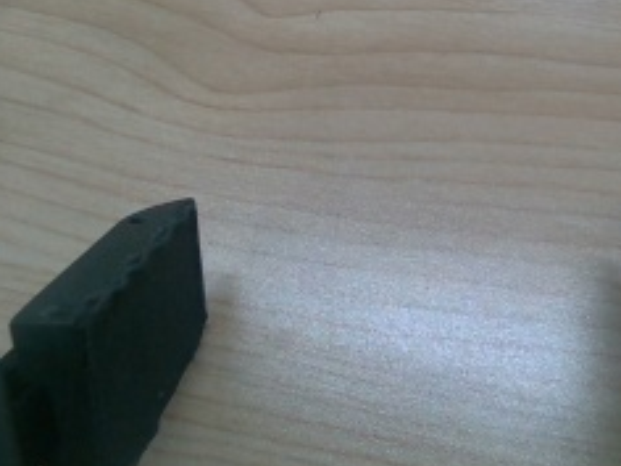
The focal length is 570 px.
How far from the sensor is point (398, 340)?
0.101 metres

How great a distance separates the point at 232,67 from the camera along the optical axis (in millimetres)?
132

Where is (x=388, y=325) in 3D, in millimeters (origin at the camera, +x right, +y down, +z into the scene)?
(14, 16, 102)

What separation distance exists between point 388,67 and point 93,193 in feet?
0.224

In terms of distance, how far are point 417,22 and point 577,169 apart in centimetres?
5.2

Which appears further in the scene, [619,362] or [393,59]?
[393,59]

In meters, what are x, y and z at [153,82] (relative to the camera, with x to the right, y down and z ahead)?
(-0.035, -0.034, 0.132)

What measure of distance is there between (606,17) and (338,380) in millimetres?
106

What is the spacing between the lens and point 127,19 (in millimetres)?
142

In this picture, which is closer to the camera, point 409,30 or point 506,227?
point 506,227

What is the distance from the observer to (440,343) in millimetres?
100

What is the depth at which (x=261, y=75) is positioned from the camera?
130 millimetres

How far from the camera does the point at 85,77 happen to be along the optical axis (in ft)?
0.442

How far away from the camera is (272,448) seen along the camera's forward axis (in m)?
0.096

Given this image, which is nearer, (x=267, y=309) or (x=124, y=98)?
(x=267, y=309)

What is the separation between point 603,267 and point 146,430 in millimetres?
82

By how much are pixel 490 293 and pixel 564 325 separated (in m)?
0.014

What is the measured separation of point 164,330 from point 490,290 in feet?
0.188

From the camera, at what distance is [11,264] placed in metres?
0.116

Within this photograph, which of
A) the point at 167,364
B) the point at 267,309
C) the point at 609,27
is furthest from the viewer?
the point at 609,27

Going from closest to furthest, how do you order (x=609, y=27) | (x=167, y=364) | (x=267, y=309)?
(x=167, y=364), (x=267, y=309), (x=609, y=27)

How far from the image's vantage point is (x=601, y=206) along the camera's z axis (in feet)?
0.353

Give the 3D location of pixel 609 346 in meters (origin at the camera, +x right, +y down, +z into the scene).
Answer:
(0.053, 0.020, 0.096)
